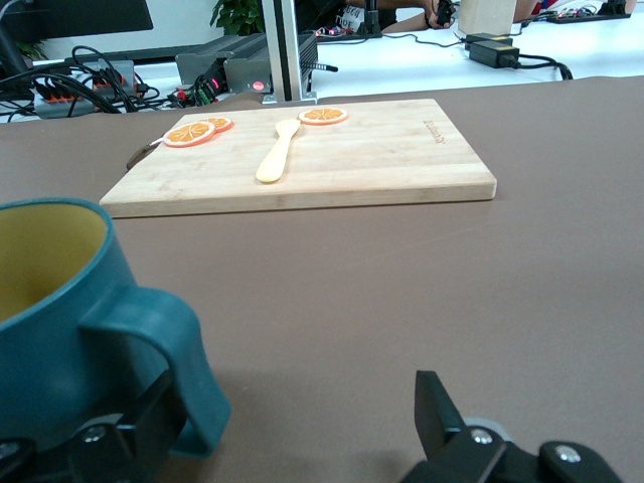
### To set a sponge in the opposite half of the image from the teal cup located at [88, 337], should the robot put it in the right or left half?
Options: left | right
right

### If the robot shifts sideways to the camera's right, does it go toward or away from the teal cup located at [88, 337]?
Options: toward | away from
away from

